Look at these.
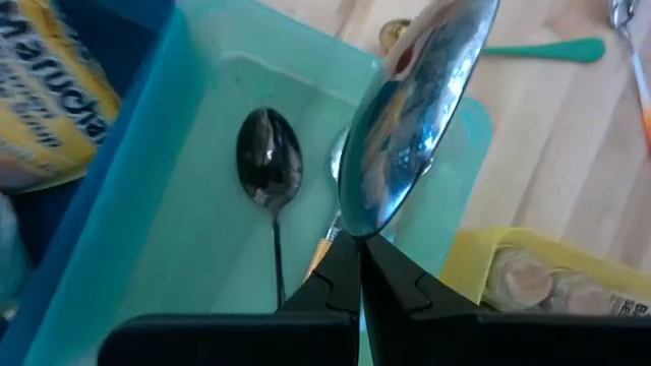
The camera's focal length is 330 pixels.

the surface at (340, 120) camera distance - 24.4 centimetres
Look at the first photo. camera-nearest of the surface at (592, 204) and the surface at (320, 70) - the surface at (320, 70)
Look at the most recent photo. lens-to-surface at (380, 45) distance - 24.5 centimetres
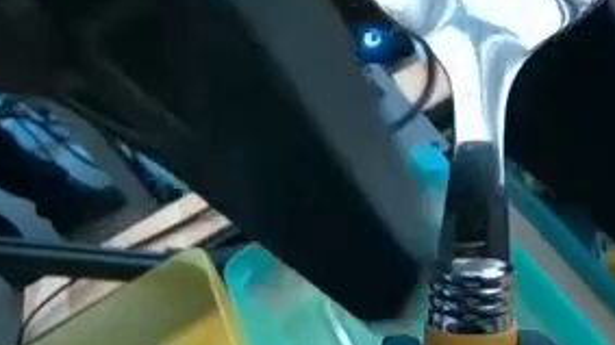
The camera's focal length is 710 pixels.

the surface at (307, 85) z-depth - 7.4 centimetres
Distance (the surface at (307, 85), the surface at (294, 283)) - 52.3 centimetres
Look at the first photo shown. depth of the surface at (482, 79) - 26.1 centimetres
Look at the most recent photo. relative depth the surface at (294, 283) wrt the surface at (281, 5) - 50.7 centimetres
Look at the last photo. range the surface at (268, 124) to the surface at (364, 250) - 1.7 centimetres
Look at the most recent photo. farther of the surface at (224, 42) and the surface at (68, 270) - the surface at (68, 270)
